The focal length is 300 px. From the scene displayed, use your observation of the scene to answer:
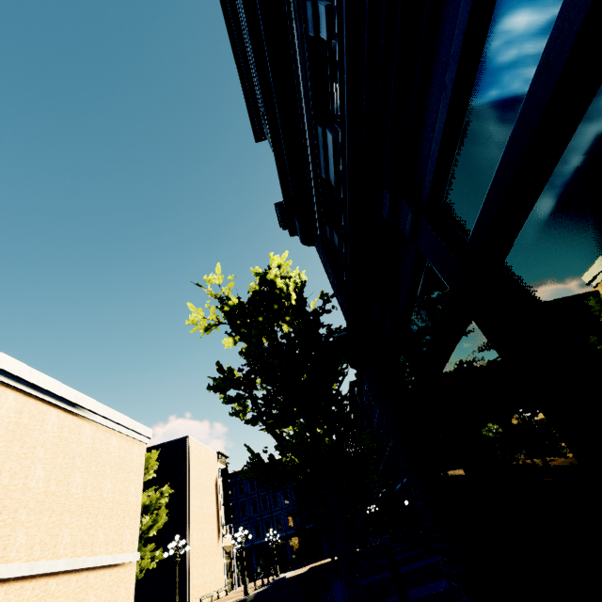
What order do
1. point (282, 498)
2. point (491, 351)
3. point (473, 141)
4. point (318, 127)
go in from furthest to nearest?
point (282, 498), point (318, 127), point (491, 351), point (473, 141)

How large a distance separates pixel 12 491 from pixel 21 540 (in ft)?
5.98

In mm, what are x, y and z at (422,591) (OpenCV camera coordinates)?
(2951, 7031, 7293)

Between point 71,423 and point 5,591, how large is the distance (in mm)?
6276

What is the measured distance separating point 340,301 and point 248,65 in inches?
384

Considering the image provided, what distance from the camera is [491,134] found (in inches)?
60.0

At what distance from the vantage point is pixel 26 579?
11.3 meters

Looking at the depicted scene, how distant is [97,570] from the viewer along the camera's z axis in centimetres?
1436

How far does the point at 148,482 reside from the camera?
24.6 metres

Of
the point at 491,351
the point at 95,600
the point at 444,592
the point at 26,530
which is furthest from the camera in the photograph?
the point at 95,600

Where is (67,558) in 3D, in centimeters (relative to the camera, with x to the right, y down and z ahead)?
(-1013, 1115, 1305)

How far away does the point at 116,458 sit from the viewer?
696 inches

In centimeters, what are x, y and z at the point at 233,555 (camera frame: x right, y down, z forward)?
(-680, 2574, 3045)

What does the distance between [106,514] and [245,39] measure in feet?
73.1

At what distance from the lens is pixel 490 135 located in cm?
153

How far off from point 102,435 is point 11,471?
543 cm

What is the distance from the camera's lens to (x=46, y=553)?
40.2ft

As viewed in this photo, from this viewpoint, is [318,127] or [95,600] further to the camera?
[95,600]

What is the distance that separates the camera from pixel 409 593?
7.50m

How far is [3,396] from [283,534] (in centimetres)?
4407

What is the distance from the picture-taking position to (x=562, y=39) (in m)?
1.01

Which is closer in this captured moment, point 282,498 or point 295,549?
point 295,549
